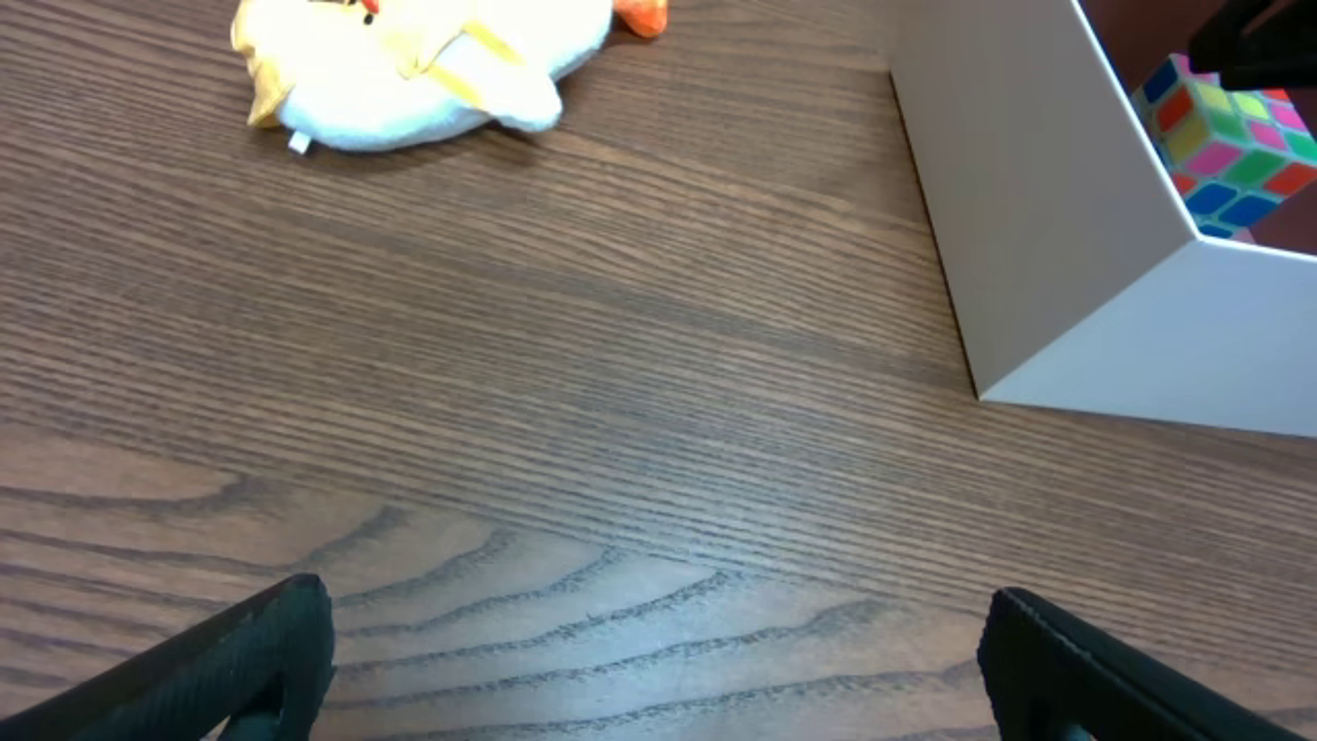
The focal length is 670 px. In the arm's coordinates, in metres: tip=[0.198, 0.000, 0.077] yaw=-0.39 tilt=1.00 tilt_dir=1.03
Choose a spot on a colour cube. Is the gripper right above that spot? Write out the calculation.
Colour cube: at (1237, 147)
Where the gripper would land: (579, 673)
Offset right in the image ≈ 0.254 m
Offset up in the image ≈ 0.204 m
Image right, in the arm's axes = (cos(yaw), sin(yaw)) = (cos(-0.39), sin(-0.39)) = (0.925, -0.380)
Image up, in the arm's axes = (-sin(yaw), cos(yaw)) = (0.380, 0.925)
Move = offset right · image right + offset up · image up = 0.254 · (0.925, -0.380) + 0.204 · (0.380, 0.925) = (0.312, 0.092) m
Goal = tip + move = (0.198, 0.000) + (0.312, 0.092) = (0.510, 0.092) m
Distance to move = √(0.312² + 0.092²) = 0.325 m
Lined up (within 0.02 m)? 0.325 ≥ 0.02, so no
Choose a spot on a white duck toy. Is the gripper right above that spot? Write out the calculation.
White duck toy: at (381, 73)
Where the gripper would land: (579, 673)
Offset right in the image ≈ -0.080 m
Offset up in the image ≈ 0.171 m
Image right, in the arm's axes = (cos(yaw), sin(yaw)) = (cos(-0.39), sin(-0.39)) = (0.925, -0.380)
Image up, in the arm's axes = (-sin(yaw), cos(yaw)) = (0.380, 0.925)
Move = offset right · image right + offset up · image up = -0.080 · (0.925, -0.380) + 0.171 · (0.380, 0.925) = (-0.009, 0.189) m
Goal = tip + move = (0.198, 0.000) + (-0.009, 0.189) = (0.189, 0.189) m
Distance to move = √((-0.009)² + 0.189²) = 0.189 m
Lined up (within 0.02 m)? 0.189 ≥ 0.02, so no
